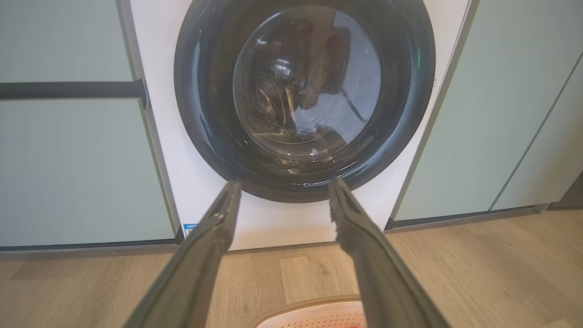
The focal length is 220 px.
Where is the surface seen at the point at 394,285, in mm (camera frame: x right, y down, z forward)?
(29, 35, 61)

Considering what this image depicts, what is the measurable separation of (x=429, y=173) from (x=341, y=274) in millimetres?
389

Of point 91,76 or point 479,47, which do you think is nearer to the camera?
point 91,76

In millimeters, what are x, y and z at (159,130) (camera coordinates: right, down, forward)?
(-256, -52, 435)

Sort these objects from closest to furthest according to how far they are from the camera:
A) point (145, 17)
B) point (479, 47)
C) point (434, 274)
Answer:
point (145, 17), point (479, 47), point (434, 274)

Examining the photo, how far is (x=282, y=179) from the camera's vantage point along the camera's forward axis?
0.507 meters

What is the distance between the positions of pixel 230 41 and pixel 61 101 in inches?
12.79

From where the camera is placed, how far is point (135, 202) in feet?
1.700

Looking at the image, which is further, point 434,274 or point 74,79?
point 434,274

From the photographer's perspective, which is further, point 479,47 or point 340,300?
point 479,47

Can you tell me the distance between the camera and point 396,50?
0.422 metres

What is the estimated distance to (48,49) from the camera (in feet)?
1.120

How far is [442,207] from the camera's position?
746mm

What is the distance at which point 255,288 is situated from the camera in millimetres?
584

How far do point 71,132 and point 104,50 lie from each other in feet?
0.588

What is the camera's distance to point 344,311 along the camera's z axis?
43.0cm

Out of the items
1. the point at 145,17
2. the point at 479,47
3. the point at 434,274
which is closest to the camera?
the point at 145,17

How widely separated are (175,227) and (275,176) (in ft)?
1.019

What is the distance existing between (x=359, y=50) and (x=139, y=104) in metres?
0.431

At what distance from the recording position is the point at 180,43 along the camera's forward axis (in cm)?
34.6

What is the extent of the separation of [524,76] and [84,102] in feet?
3.322

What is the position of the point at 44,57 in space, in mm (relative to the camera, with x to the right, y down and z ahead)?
(-405, -165, 346)

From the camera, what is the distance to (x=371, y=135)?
1.637ft
